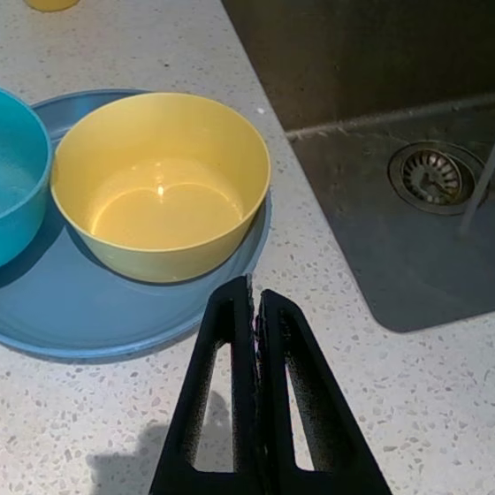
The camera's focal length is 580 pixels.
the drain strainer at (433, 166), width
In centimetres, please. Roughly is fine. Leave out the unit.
10
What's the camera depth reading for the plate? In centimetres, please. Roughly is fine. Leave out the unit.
32
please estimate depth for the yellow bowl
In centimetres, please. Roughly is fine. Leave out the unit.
36
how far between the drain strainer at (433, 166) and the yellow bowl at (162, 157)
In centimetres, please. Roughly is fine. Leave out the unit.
43
